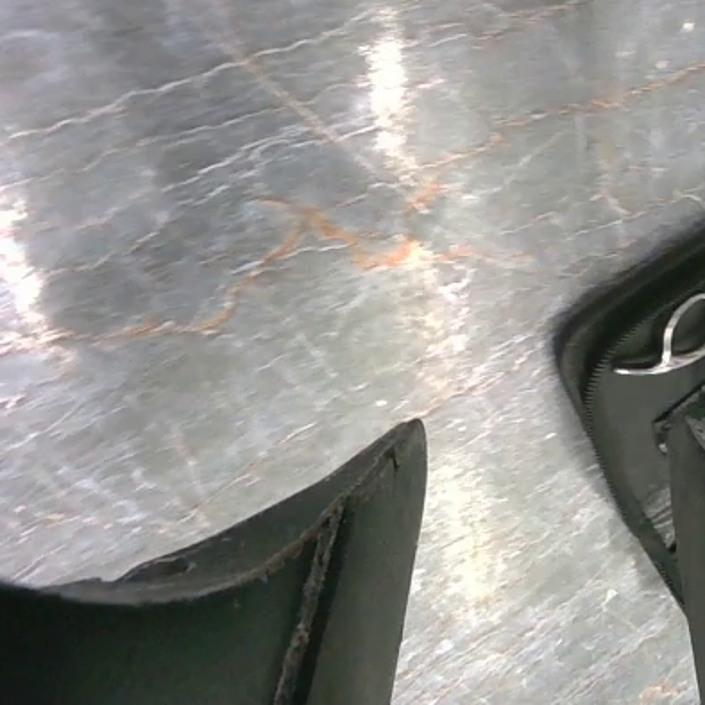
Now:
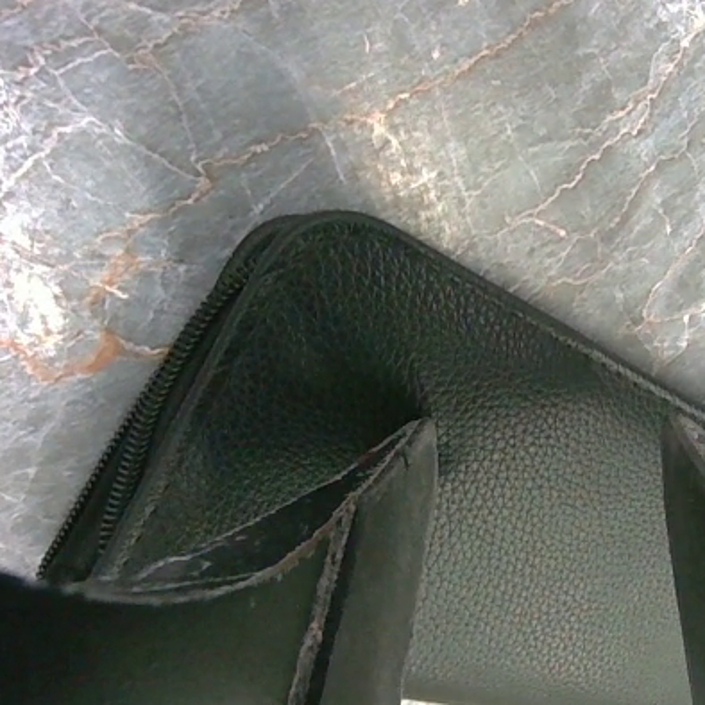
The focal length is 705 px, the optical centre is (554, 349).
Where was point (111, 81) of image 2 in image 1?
[461, 55]
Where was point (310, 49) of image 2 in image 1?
[585, 50]
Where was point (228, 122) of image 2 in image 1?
[522, 95]
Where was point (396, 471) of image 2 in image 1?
on the gripper
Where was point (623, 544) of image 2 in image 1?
out of view
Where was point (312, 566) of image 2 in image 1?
on the gripper
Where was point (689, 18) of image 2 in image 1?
out of view
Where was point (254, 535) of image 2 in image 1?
on the gripper
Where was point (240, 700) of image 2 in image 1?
on the gripper
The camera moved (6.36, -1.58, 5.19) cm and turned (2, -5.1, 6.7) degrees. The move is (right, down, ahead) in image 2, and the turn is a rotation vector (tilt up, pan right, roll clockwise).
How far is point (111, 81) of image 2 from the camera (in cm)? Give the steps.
Same point in image 1: (461, 55)
Lens distortion: small
With the camera's turn undone = (461, 55) rotated by (-2, 5.1, -6.7) degrees = (494, 95)
Shift in x = 494 − 111 = 383 px
Pixels from centre = 494 − 554 = -60 px
Depth = (focal length × move right − pixels from centre × move ahead) / shift = (705 × 6.36 − (-60) × 5.19) / 383 = (4483.8 − (-311.4)) / 383 = 4795.2 / 383 = 12.5 cm
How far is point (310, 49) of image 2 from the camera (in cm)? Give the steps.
Same point in image 1: (585, 50)
Lens distortion: small
With the camera's turn undone = (585, 50) rotated by (-2, 5.1, -6.7) degrees = (614, 72)
Shift in x = 614 − 310 = 304 px
Pixels from centre = 614 − 554 = 60 px
Depth = (focal length × move right − pixels from centre × move ahead) / shift = (705 × 6.36 − 60 × 5.19) / 304 = (4483.8 − 311.4) / 304 = 4172.4 / 304 = 13.7 cm
